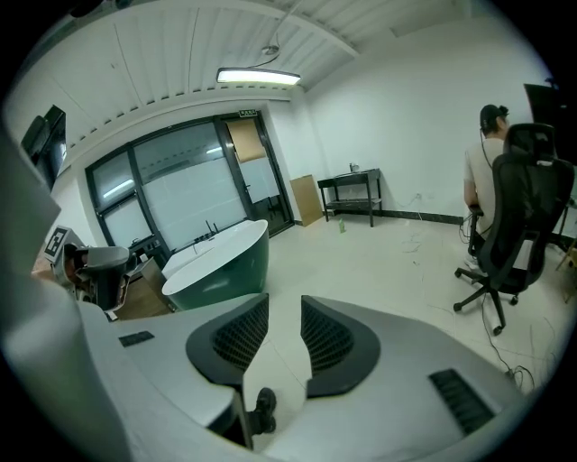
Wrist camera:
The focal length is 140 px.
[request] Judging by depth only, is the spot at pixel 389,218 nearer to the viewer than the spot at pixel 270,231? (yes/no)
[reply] yes
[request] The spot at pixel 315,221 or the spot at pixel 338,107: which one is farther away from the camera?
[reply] the spot at pixel 315,221
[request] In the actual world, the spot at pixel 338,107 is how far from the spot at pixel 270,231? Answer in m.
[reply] approx. 2.71 m
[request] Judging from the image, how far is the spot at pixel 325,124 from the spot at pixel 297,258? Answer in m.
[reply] approx. 2.52 m
